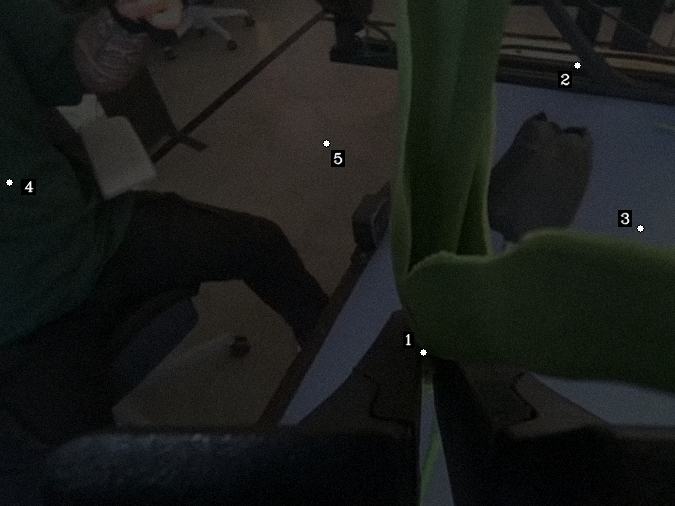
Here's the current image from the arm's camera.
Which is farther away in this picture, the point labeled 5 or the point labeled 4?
The point labeled 5
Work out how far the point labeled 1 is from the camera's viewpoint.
Around 8.4 cm
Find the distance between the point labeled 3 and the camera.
Around 50.9 cm
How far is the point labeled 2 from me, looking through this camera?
Around 74.5 cm
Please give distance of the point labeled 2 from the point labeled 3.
Around 38.0 cm
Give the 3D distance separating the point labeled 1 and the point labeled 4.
Around 71.0 cm
